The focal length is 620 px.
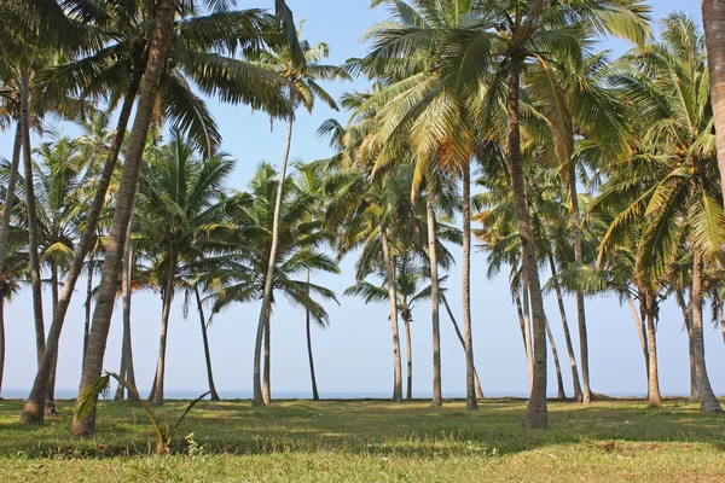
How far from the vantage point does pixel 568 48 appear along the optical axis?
12234 millimetres

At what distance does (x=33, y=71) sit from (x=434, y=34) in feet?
32.9

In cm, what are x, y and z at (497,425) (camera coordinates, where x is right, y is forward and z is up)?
(269, 1246, -368)

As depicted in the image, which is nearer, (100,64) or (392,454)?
(392,454)

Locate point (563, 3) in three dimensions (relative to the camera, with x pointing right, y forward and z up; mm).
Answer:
(4095, 12711, 4858)

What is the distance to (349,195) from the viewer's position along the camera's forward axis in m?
27.6

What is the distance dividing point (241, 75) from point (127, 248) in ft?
43.0

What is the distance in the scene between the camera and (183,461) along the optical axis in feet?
22.3

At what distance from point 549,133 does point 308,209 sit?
13.7 m

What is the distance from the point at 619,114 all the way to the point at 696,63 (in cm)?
632

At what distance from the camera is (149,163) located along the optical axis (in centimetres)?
2477

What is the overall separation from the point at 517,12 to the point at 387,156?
4.36 metres

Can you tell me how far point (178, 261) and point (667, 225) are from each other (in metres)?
19.7

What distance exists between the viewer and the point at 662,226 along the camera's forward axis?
16609 millimetres

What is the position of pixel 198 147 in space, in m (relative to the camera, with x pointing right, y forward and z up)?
(-3.72, 14.20, 2.13)

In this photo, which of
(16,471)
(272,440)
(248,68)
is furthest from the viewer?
(248,68)

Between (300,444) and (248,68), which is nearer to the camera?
(300,444)

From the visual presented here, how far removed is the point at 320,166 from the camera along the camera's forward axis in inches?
1190

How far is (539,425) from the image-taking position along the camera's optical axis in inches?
457

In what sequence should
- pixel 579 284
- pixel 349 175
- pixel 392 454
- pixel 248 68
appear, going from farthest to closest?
pixel 349 175
pixel 579 284
pixel 248 68
pixel 392 454

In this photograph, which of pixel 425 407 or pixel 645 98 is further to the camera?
pixel 425 407

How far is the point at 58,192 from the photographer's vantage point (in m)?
22.7

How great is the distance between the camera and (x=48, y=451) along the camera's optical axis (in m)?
7.66
